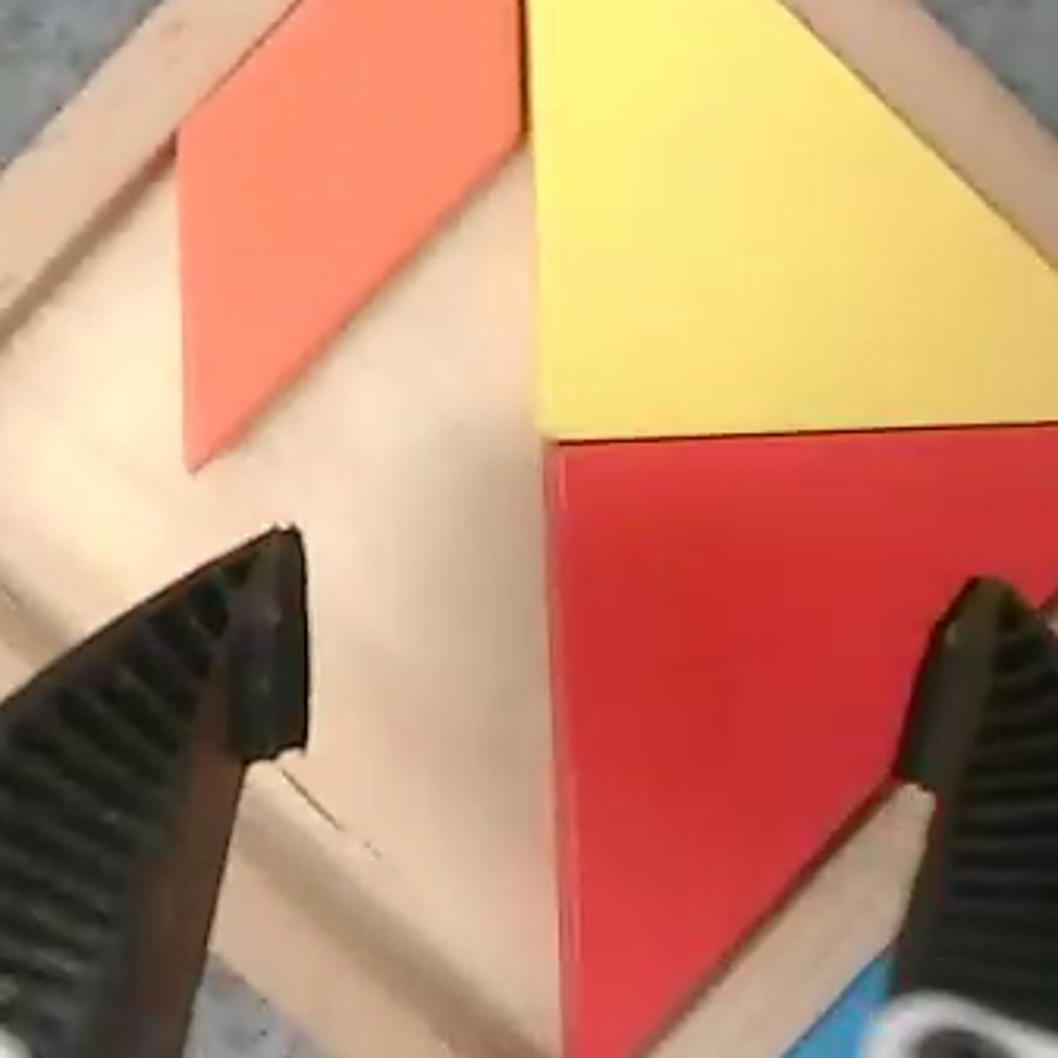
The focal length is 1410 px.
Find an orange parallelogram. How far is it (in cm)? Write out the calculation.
Position in the image: (337, 139)
Edge pixels: (261, 45), (445, 221)
Size in the image = sqrt((445 - 261)**2 + (221 - 45)**2) = 255 px
Real size ~ 2.7 cm
Depth = focal length * real size / size in the image = 1410 * 2.7 / 255 = 14.9 cm
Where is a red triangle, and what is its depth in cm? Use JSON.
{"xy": [761, 610], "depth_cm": 15.0}
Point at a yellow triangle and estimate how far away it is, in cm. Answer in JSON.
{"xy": [761, 202], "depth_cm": 15.0}
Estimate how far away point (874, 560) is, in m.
0.150
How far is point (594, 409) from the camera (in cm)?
14.9
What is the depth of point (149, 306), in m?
0.155
